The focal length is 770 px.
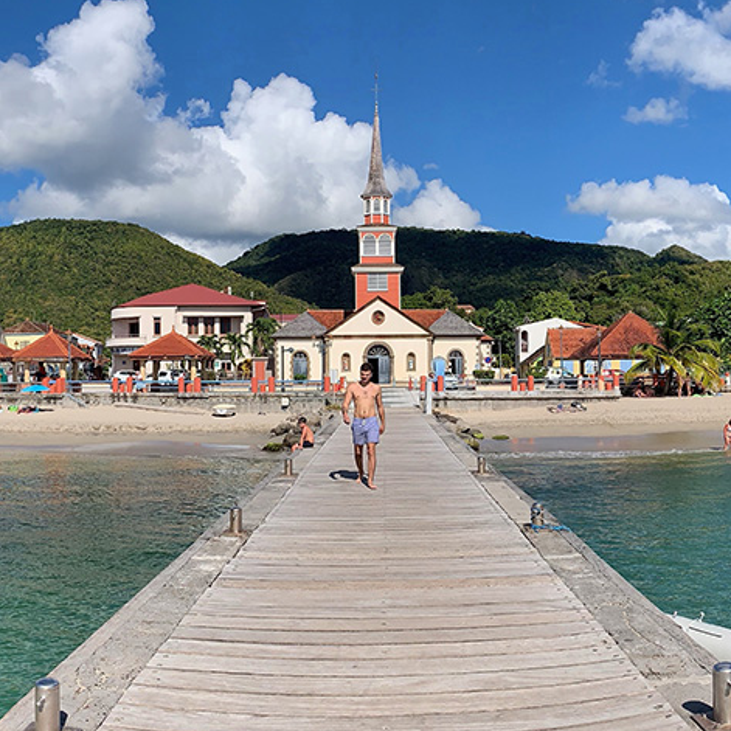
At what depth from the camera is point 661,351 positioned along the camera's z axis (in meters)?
42.3

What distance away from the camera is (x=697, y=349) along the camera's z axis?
42.6 m

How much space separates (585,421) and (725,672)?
33.3 m

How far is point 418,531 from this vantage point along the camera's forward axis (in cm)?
944

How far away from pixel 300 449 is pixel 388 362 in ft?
91.6

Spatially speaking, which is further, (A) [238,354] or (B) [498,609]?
(A) [238,354]

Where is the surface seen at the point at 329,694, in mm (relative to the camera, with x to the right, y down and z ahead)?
(-227, 2067, 4878)

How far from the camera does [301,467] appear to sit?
1513cm

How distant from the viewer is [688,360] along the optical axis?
42056 millimetres

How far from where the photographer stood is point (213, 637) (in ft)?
19.2

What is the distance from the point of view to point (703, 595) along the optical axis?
11.1 m

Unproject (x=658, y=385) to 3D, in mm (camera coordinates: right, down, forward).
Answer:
(16303, 1114, 43339)

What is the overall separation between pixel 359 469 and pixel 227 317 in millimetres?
47334

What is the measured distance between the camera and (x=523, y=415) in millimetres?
38366

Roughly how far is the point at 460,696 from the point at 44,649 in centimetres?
619

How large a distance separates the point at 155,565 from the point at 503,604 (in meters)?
7.42

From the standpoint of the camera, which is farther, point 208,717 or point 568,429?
point 568,429

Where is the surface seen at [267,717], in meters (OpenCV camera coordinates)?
(-0.58, 2.07, 4.56)

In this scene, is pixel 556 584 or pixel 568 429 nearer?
pixel 556 584

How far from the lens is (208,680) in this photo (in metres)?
5.05

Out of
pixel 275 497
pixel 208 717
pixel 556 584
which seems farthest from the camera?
pixel 275 497

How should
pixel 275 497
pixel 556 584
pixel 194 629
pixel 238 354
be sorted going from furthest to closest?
pixel 238 354, pixel 275 497, pixel 556 584, pixel 194 629

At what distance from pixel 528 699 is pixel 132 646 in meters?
2.81
